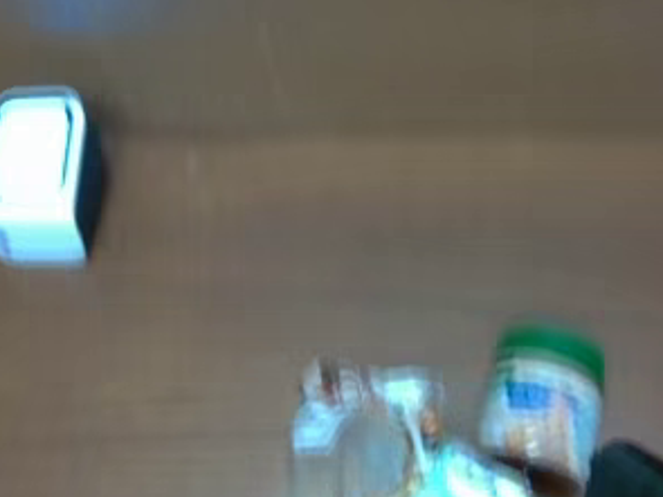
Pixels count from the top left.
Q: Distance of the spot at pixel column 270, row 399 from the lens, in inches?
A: 20.7 in from the camera.
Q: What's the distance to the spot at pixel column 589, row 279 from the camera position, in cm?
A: Somewhere near 55.6 cm.
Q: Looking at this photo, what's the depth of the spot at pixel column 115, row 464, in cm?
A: Roughly 51.0 cm.
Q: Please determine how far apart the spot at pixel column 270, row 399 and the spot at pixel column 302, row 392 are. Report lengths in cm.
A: That's roughly 2.3 cm.
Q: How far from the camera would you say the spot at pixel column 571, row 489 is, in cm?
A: Its depth is about 45.5 cm.
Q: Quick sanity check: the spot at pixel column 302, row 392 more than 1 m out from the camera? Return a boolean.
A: False
